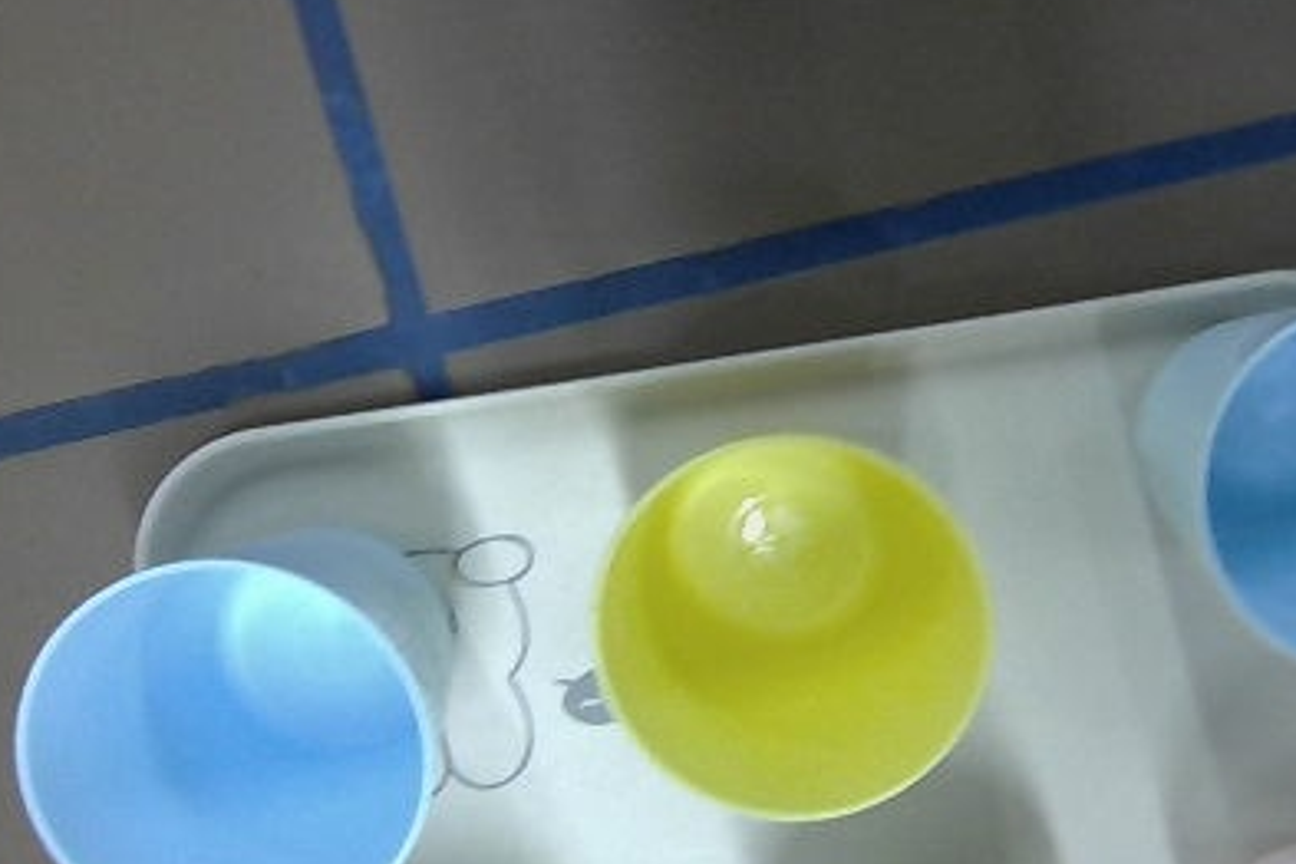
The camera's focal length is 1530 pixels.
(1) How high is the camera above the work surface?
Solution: ~37.2 centimeters.
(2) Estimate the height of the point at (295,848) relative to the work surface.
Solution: ~6.0 centimeters.
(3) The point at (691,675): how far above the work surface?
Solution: ~5.2 centimeters.
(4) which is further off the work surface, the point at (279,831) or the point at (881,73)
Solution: The point at (279,831).
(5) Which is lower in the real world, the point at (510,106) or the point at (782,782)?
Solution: The point at (510,106).
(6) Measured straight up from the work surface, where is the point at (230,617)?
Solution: ~2.1 centimeters.
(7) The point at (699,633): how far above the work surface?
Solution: ~4.1 centimeters.
